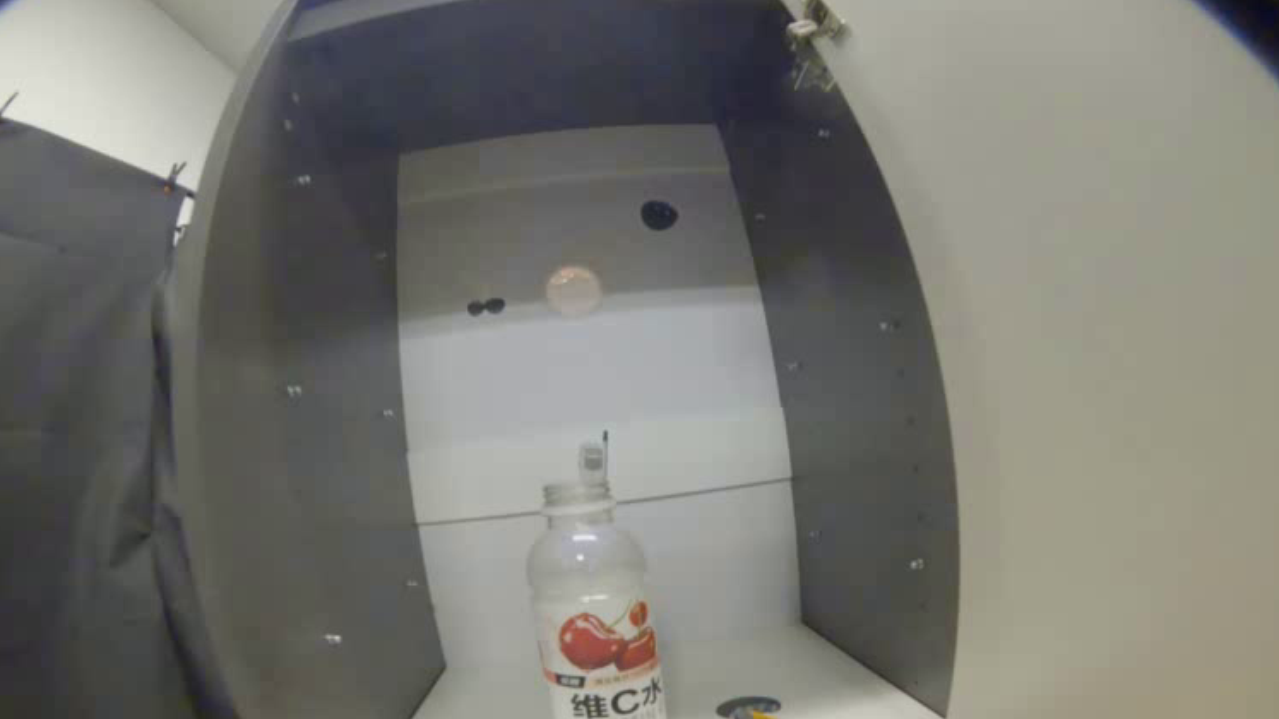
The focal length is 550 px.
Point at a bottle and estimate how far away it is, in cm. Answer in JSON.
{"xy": [600, 677], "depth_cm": 26.3}
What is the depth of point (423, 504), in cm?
52.1
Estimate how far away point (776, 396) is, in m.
0.532
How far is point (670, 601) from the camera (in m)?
0.515
